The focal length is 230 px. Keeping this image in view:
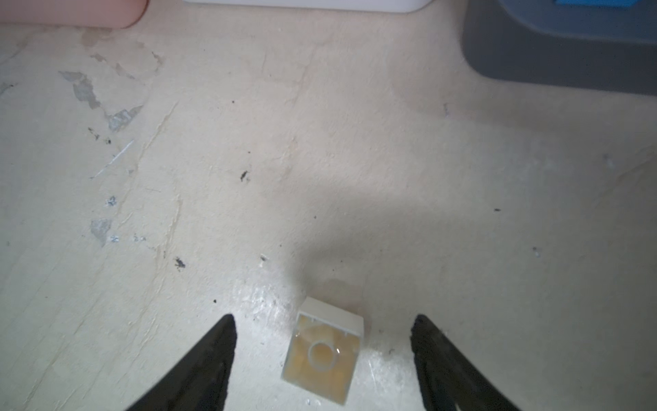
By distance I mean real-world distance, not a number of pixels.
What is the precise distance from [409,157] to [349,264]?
0.210ft

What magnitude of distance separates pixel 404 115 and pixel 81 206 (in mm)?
216

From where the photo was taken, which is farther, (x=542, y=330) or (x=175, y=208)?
(x=175, y=208)

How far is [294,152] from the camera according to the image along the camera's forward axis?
0.135 meters

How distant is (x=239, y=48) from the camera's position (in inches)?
5.65

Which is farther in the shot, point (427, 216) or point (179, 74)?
point (179, 74)

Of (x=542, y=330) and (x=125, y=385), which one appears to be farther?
(x=125, y=385)

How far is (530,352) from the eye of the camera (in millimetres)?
113

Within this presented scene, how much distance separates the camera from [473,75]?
4.80 inches

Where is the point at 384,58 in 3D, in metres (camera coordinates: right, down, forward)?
(0.033, -0.076, 0.129)

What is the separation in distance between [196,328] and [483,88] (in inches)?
8.11

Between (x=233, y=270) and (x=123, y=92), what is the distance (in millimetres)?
135

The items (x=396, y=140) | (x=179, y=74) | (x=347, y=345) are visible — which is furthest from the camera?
(x=179, y=74)

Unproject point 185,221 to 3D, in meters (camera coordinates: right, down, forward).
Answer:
(-0.087, 0.011, 0.144)

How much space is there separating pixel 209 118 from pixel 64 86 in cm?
11.7

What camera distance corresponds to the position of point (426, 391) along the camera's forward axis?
84 millimetres

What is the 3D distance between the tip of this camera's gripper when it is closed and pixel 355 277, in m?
0.039

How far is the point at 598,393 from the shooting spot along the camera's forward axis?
0.354 feet

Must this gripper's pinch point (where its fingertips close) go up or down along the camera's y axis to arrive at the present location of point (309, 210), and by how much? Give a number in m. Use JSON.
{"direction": "up", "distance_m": 0.046}

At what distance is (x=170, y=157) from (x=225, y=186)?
0.042m

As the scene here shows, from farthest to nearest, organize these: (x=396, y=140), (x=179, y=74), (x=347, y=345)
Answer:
(x=179, y=74), (x=396, y=140), (x=347, y=345)

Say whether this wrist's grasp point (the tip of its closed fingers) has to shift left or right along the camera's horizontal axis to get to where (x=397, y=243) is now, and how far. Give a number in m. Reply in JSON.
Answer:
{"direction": "right", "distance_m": 0.040}

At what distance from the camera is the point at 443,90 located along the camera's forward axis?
12.4cm

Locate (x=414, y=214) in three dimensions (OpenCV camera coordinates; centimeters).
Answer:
(4.8, 0.6, 12.3)

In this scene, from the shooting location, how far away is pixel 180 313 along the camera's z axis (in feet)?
0.465

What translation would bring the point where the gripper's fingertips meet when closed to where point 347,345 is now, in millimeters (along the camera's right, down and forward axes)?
(11, 10, 11)

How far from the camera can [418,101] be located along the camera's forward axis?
12.6 centimetres
